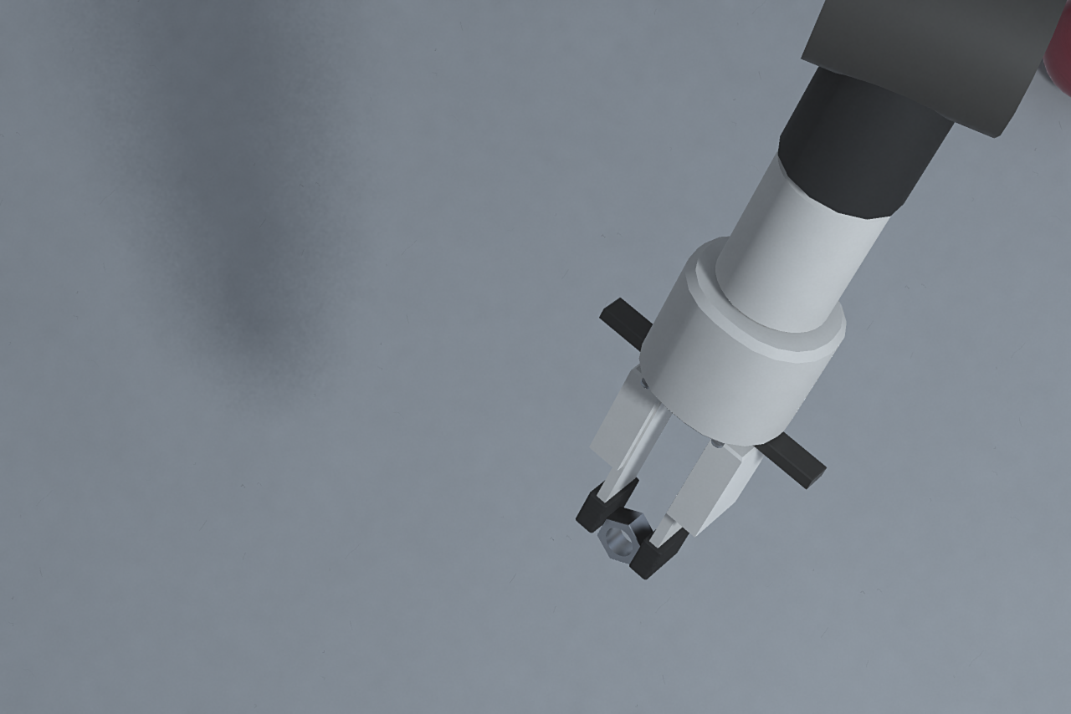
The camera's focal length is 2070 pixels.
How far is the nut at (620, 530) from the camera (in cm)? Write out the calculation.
Physical span ≈ 1.7 cm
Edge pixels: (605, 520), (640, 545)
Span in the image = √((640 - 605)² + (545 - 520)²) = 43 px
Depth = focal length × physical span / span in the image = 2070 × 1.7 / 43 = 81.8 cm
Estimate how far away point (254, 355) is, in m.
1.19
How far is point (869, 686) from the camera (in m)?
1.16
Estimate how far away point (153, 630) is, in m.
1.16
